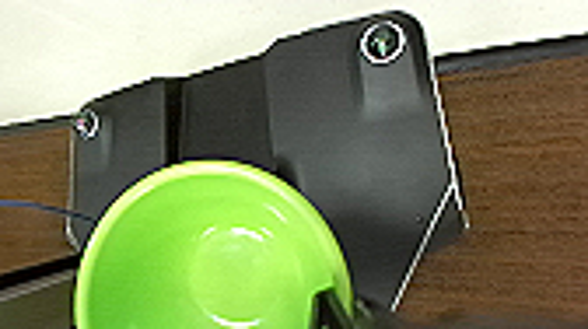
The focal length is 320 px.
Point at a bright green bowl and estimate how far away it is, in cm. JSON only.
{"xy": [211, 253], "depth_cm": 17.7}
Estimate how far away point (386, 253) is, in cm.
37.7
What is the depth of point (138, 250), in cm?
16.8
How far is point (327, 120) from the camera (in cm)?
43.3
